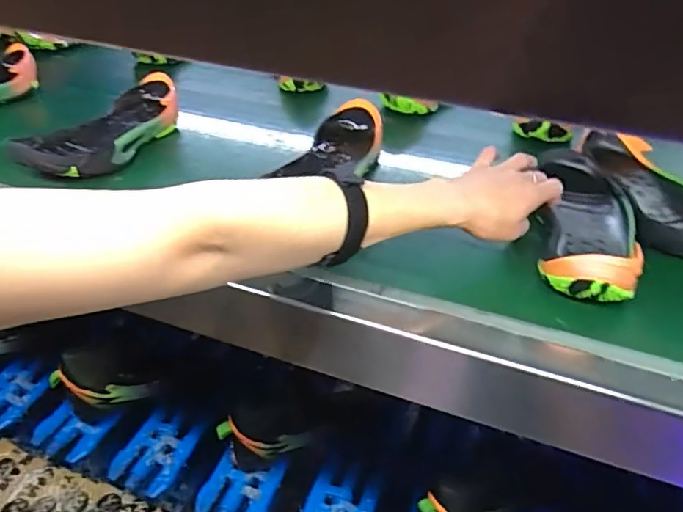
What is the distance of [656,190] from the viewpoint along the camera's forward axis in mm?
629

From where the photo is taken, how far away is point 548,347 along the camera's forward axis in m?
0.450

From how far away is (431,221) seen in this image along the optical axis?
1.520ft

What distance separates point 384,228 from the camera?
44.8 centimetres

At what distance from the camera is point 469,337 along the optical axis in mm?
453

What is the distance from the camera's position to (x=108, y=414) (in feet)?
2.805

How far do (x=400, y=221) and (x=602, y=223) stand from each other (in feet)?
0.817

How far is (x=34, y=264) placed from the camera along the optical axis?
0.865 ft

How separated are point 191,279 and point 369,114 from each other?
1.361ft

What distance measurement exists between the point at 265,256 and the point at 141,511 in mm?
500

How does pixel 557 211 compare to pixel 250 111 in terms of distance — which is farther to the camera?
pixel 250 111

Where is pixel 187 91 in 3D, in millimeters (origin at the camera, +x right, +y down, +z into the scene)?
(-245, -262, 868)

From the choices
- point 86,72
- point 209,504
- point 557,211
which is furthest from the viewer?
point 86,72

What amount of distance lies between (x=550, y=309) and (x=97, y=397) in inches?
25.78

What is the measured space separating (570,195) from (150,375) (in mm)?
632

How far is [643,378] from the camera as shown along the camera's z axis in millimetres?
425

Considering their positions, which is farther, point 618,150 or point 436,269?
point 618,150

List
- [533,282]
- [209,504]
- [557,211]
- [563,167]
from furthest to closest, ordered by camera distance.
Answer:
[209,504], [563,167], [557,211], [533,282]

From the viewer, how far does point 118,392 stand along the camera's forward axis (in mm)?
818

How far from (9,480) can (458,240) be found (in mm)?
663

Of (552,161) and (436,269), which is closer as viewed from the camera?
(436,269)

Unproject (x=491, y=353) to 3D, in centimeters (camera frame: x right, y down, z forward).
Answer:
(12.0, 7.8, 44.3)

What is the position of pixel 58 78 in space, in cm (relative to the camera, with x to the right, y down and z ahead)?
(-53.0, -33.3, 101.5)
